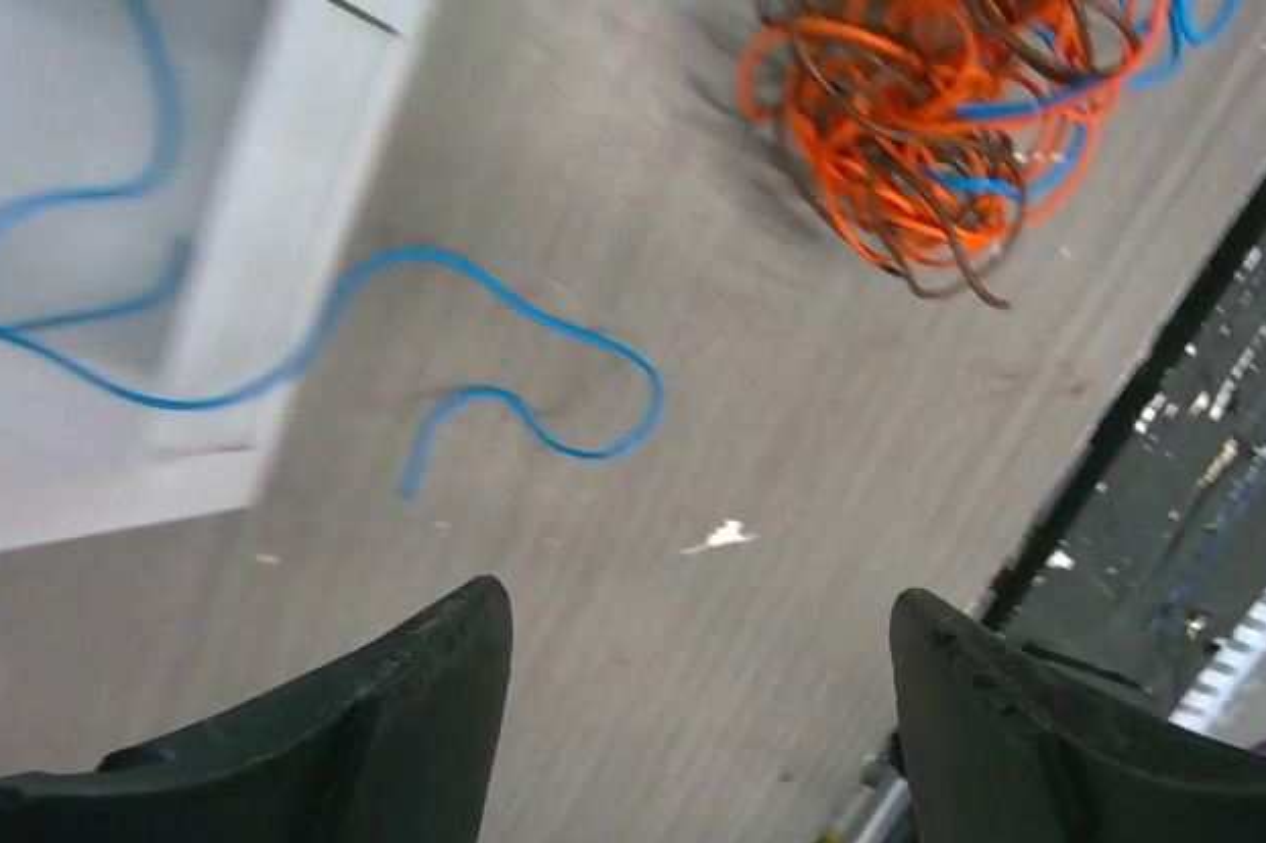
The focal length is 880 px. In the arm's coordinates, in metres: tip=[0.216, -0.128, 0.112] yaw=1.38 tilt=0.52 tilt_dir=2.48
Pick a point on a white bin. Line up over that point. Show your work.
White bin: pixel (33, 428)
Going straight down, the gripper lands at: (609, 412)
Error right in the picture: about -0.114 m
Error up in the picture: about 0.023 m
Picture right, in the arm's axes = (cos(yaw), sin(yaw)) = (cos(1.38), sin(1.38)) = (0.190, 0.982)
Picture up, in the arm's axes = (-sin(yaw), cos(yaw)) = (-0.982, 0.190)
Move = error right * picture right + error up * picture up = -0.114 * (0.190, 0.982) + 0.023 * (-0.982, 0.190) = (-0.044, -0.108) m
Goal = tip + move = (0.216, -0.128) + (-0.044, -0.108) = (0.172, -0.236) m
Length of the move = sqrt((-0.044)^2 + (-0.108)^2) = 0.117 m
Lined up before moving (within 0.02 m)? 0.117 >= 0.02, so no
